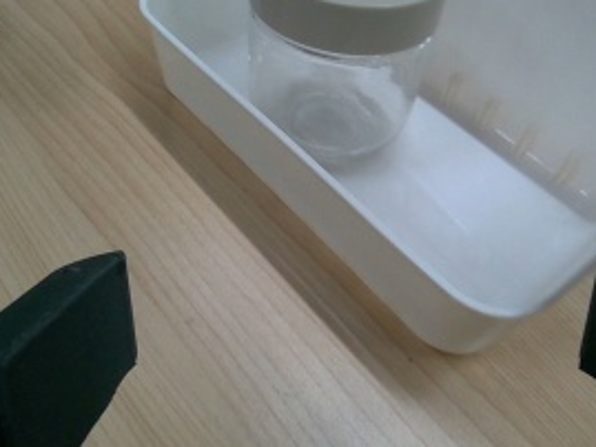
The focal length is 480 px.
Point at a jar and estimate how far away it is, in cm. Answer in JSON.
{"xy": [344, 69], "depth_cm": 18.4}
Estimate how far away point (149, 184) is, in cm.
22.7
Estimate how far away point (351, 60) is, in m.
0.180
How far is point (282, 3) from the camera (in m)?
0.173
